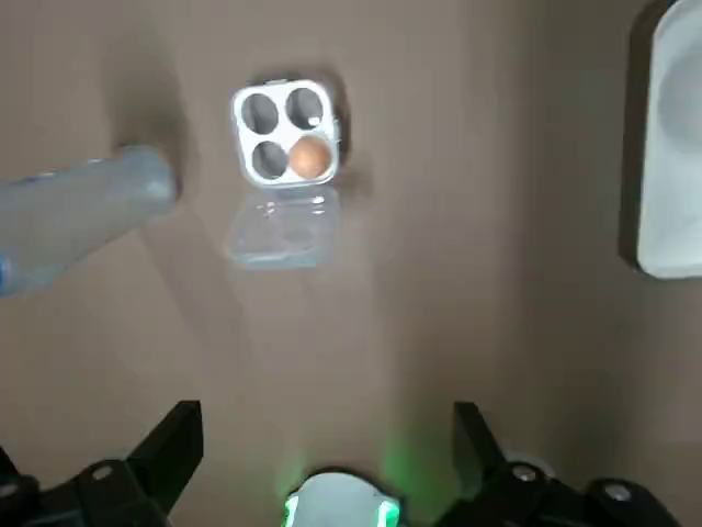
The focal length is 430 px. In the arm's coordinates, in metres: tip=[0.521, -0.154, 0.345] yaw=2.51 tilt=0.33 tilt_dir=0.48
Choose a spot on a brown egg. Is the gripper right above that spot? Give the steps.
Brown egg: pixel (310, 154)
Where the gripper would land: (396, 188)
Offset right in the image ≈ -0.080 m
Offset up in the image ≈ 0.044 m
Image right, in the arm's axes = (cos(yaw), sin(yaw)) = (cos(2.51), sin(2.51)) = (-0.807, 0.590)
Image up, in the arm's axes = (-sin(yaw), cos(yaw)) = (-0.590, -0.807)
Move = offset right * image right + offset up * image up = -0.080 * (-0.807, 0.590) + 0.044 * (-0.590, -0.807) = (0.039, -0.083) m
New position = tip + move = (0.521, -0.154) + (0.039, -0.083) = (0.560, -0.237) m
Length of the move = sqrt(0.039^2 + (-0.083)^2) = 0.092 m
Lined up (within 0.02 m)? 0.092 >= 0.02, so no
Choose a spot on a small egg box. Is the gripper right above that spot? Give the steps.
Small egg box: pixel (276, 112)
Where the gripper would land: (396, 188)
Offset right in the image ≈ -0.122 m
Offset up in the image ≈ 0.080 m
Image right, in the arm's axes = (cos(yaw), sin(yaw)) = (cos(2.51), sin(2.51)) = (-0.807, 0.590)
Image up, in the arm's axes = (-sin(yaw), cos(yaw)) = (-0.590, -0.807)
Move = offset right * image right + offset up * image up = -0.122 * (-0.807, 0.590) + 0.080 * (-0.590, -0.807) = (0.051, -0.137) m
New position = tip + move = (0.521, -0.154) + (0.051, -0.137) = (0.572, -0.291) m
Length of the move = sqrt(0.051^2 + (-0.137)^2) = 0.146 m
Lined up (within 0.02 m)? 0.146 >= 0.02, so no
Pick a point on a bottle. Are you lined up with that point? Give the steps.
Bottle: pixel (59, 214)
Where the gripper would land: (396, 188)
Offset right in the image ≈ -0.272 m
Offset up in the image ≈ 0.010 m (measured in the arm's xy plane; from this camera angle, the point appears below the landing spot)
Image right, in the arm's axes = (cos(yaw), sin(yaw)) = (cos(2.51), sin(2.51)) = (-0.807, 0.590)
Image up, in the arm's axes = (-sin(yaw), cos(yaw)) = (-0.590, -0.807)
Move = offset right * image right + offset up * image up = -0.272 * (-0.807, 0.590) + 0.010 * (-0.590, -0.807) = (0.214, -0.169) m
New position = tip + move = (0.521, -0.154) + (0.214, -0.169) = (0.735, -0.323) m
Length of the move = sqrt(0.214^2 + (-0.169)^2) = 0.273 m
Lined up (within 0.02 m)? 0.273 >= 0.02, so no
